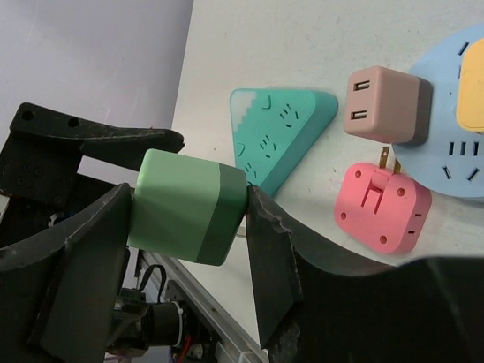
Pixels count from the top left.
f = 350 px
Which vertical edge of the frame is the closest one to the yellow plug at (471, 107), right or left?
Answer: Right
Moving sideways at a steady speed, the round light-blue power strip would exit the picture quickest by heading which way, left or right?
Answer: Right
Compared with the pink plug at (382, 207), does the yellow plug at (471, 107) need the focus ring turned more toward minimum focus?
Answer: Yes
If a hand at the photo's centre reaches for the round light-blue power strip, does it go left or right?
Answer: Right
